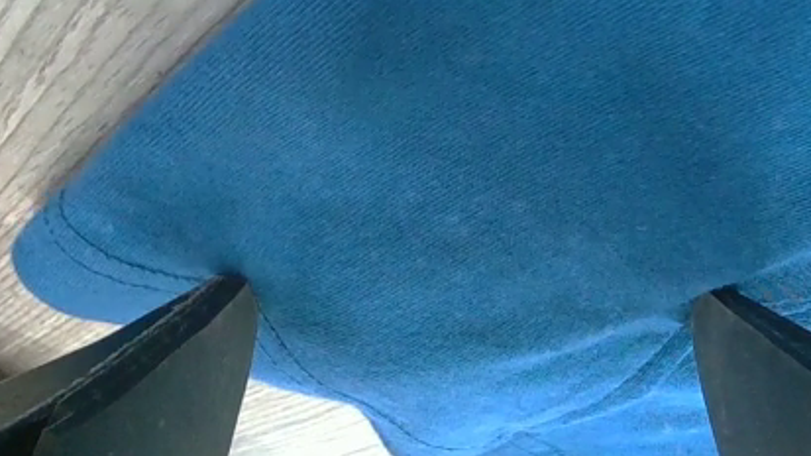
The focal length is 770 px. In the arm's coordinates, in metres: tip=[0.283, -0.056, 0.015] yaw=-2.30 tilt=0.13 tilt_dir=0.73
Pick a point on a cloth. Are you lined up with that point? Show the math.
Cloth: at (731, 4)
Where the gripper would land: (473, 295)
Offset right in the picture ≈ 0.033 m
Offset up in the picture ≈ 0.068 m
Picture right, in the arm's axes = (cos(yaw), sin(yaw)) = (cos(-2.30), sin(-2.30)) = (-0.666, -0.746)
Picture up, in the arm's axes = (-sin(yaw), cos(yaw)) = (0.746, -0.666)
Move = offset right × picture right + offset up × picture up = 0.033 × (-0.666, -0.746) + 0.068 × (0.746, -0.666) = (0.029, -0.070) m
Goal = tip + move = (0.283, -0.056) + (0.029, -0.070) = (0.312, -0.126) m
Length of the move = √(0.029² + (-0.070)²) = 0.076 m
Lined up (within 0.02 m)? 0.076 ≥ 0.02, so no
